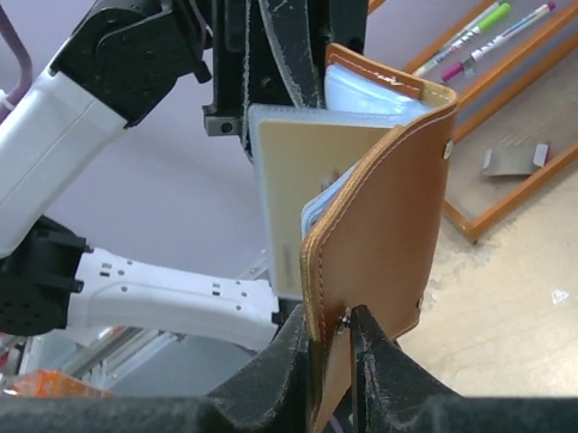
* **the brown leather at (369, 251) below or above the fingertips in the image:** above
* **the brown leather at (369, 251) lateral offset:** right 11 millimetres
